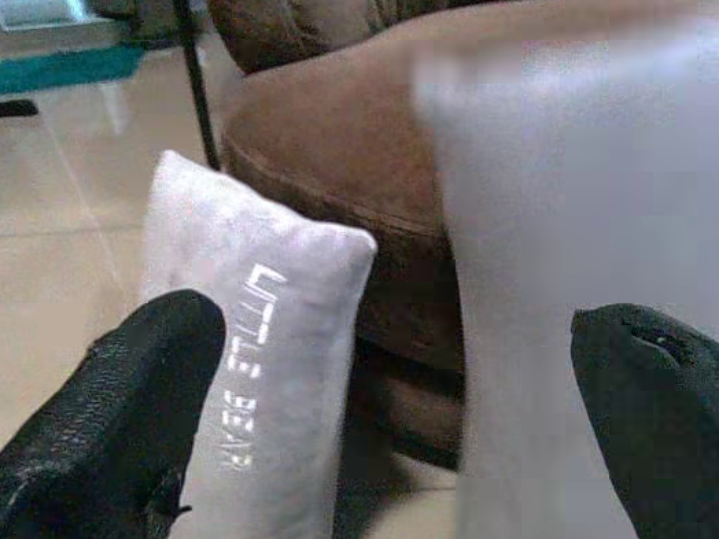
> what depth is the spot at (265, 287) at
Approximately 352 mm.
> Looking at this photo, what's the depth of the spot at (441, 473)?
Approximately 620 mm.
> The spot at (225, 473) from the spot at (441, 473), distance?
Approximately 304 mm.
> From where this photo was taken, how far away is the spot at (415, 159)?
Approximately 390 mm.
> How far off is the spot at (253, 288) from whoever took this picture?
Approximately 355 mm.
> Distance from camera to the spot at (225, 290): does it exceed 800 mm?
No.
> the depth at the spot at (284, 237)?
Approximately 359 mm.
